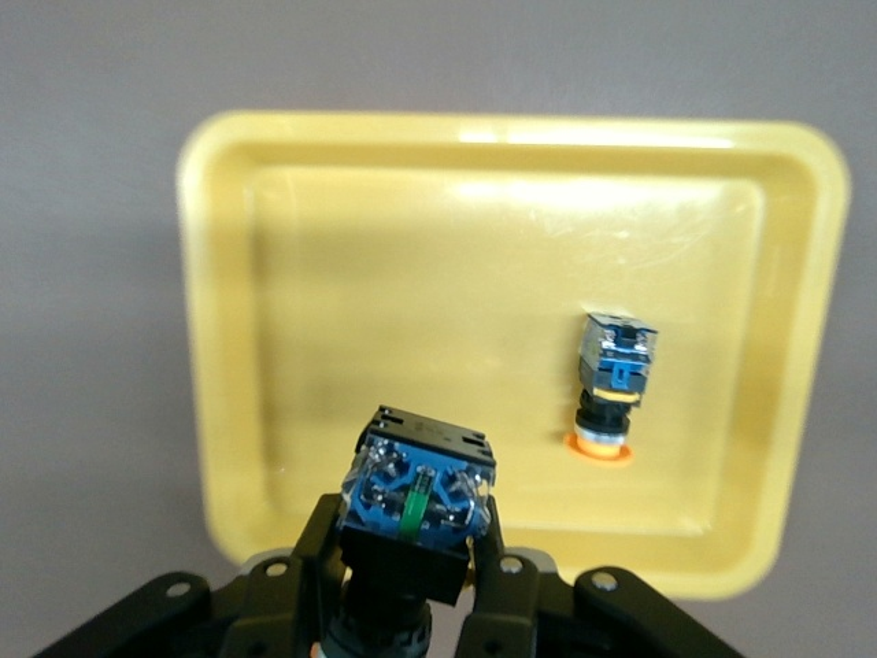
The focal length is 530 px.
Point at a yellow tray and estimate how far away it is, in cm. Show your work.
Position in the image: (415, 263)
Edge pixels: (192, 347), (814, 362)
Size in the image = sqrt((814 - 192)**2 + (362 - 347)**2) = 622 px
True size ~ 33.2 cm
Distance from the camera = focal length * true size / size in the image = 530 * 33.2 / 622 = 28.3 cm
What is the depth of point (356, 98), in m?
0.28
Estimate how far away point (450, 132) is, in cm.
26.0
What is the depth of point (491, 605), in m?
0.10
